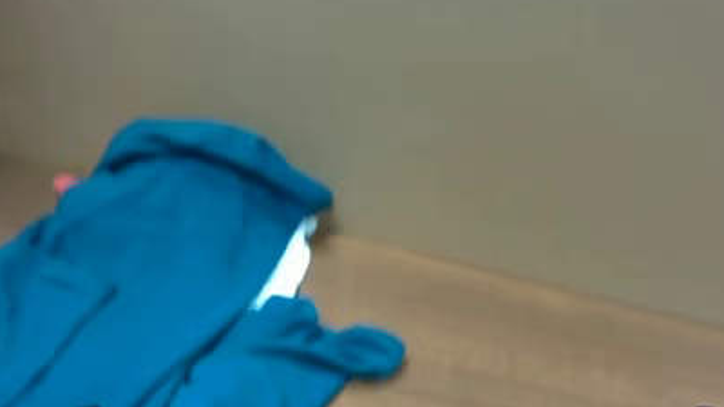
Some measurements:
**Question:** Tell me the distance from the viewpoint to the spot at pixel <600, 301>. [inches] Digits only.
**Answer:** 24.6

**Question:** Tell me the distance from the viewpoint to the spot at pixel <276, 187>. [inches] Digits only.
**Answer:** 23.3

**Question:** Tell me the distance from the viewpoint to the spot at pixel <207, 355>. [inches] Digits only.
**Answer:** 15.6

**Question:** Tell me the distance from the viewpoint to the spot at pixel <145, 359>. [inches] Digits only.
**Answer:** 14.5

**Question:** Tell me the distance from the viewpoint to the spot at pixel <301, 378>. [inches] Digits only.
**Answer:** 16.1

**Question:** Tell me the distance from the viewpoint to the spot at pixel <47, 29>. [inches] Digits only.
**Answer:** 25.2

